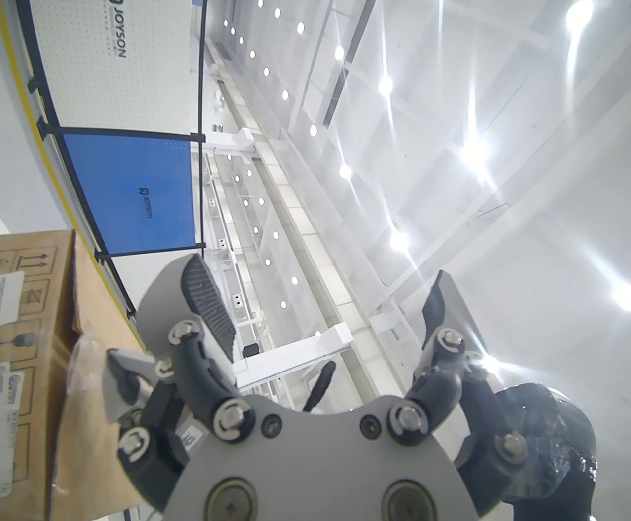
Hey, which is nearer the camera, pixel <63, 218> or pixel <153, 193>?
pixel <63, 218>
i need the depth for pixel <91, 157>
1.81 m
Which is closest to the camera between pixel <116, 34> and pixel <88, 217>?
pixel <116, 34>
Which one is less deep in the scene, pixel <82, 139> or pixel <113, 360>?
pixel <113, 360>
distance pixel <116, 34> and pixel <91, 157>
0.96 m
